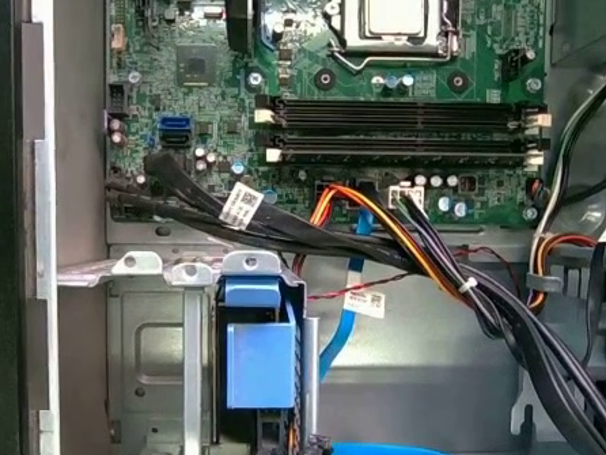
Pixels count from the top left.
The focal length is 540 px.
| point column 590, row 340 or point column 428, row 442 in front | point column 590, row 340 |
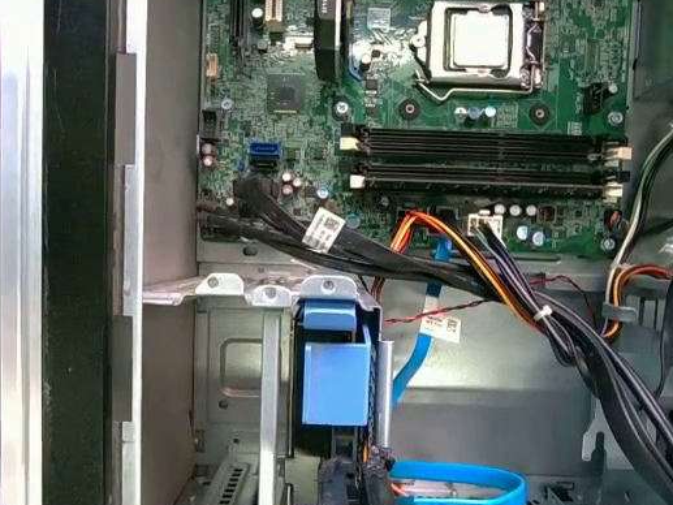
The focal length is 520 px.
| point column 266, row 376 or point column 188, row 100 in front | point column 266, row 376 |
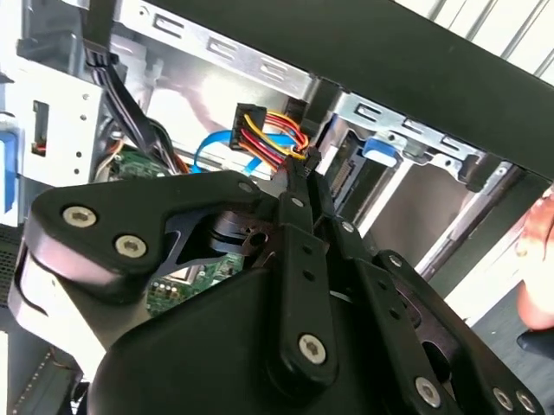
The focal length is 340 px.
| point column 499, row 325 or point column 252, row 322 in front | point column 252, row 322 |
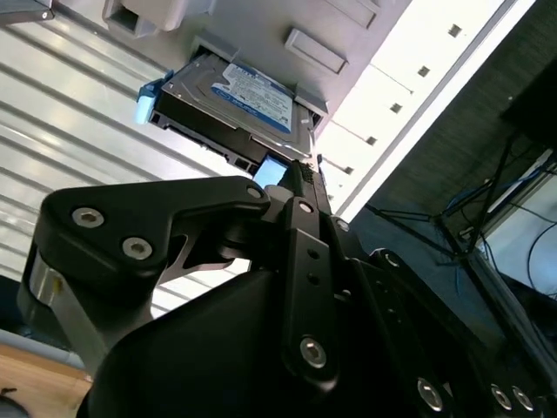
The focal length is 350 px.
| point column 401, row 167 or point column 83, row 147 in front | point column 83, row 147 |
